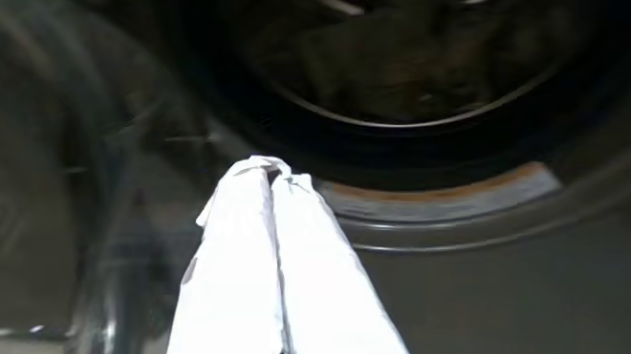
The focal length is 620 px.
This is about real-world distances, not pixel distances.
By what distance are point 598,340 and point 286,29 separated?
51.3 cm

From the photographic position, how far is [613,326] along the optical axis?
761 millimetres

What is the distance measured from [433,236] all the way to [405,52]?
224mm

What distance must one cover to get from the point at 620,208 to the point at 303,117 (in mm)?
324

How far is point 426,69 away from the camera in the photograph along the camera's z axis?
76.4 centimetres

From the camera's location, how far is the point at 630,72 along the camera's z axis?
57.6cm

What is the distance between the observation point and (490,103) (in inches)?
28.43

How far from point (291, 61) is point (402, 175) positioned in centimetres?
18.3

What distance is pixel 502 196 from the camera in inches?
26.56

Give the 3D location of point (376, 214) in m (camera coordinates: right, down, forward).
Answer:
(0.063, 0.042, 0.707)

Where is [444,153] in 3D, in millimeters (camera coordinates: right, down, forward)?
(131, -24, 696)

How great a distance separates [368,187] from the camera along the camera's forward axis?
2.297ft

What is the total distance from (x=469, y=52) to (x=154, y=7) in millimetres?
346

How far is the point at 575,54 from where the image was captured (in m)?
0.665

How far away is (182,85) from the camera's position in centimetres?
62.4

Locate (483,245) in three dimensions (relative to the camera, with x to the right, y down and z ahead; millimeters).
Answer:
(171, 73, 687)

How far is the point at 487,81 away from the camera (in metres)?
0.723
